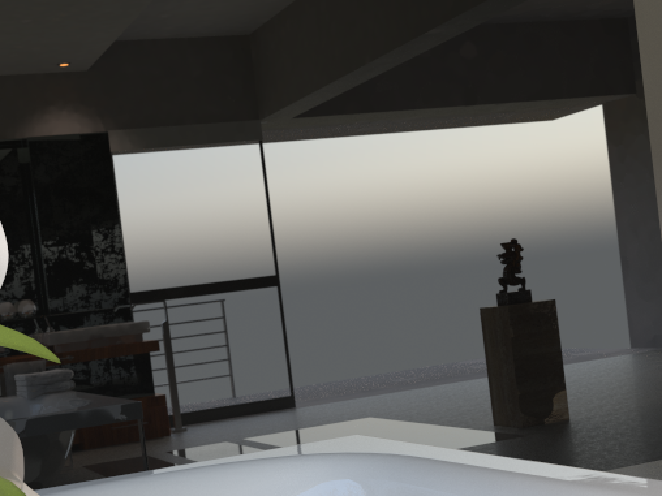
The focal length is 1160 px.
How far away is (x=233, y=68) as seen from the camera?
14.6ft

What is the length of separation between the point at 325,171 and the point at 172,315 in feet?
2.77

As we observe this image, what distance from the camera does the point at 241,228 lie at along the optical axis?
14.4 feet

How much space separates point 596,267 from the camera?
5.05 meters

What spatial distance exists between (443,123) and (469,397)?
3.68 ft

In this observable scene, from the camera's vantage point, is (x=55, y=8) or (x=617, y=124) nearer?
(x=55, y=8)

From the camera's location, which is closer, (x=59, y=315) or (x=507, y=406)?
(x=59, y=315)

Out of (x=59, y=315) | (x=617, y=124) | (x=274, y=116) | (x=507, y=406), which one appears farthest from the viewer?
(x=617, y=124)

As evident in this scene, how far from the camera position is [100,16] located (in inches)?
167

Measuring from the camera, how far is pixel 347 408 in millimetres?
4515

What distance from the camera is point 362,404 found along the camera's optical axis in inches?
179

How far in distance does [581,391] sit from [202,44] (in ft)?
7.04

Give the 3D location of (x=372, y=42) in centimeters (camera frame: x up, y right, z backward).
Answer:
(81, 16, -469)

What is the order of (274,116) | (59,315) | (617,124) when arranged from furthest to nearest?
(617,124)
(274,116)
(59,315)

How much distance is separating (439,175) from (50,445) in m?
1.90

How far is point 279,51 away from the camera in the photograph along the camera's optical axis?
14.8 ft

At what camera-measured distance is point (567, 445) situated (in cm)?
492

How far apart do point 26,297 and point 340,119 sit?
4.67 feet

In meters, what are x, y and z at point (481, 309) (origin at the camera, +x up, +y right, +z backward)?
(-0.25, 0.61, -4.80)

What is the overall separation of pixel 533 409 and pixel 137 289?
1.76 metres

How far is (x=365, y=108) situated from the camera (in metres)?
4.65

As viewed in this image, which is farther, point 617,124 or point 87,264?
point 617,124

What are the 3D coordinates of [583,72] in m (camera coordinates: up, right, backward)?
(0.74, 1.07, -5.10)
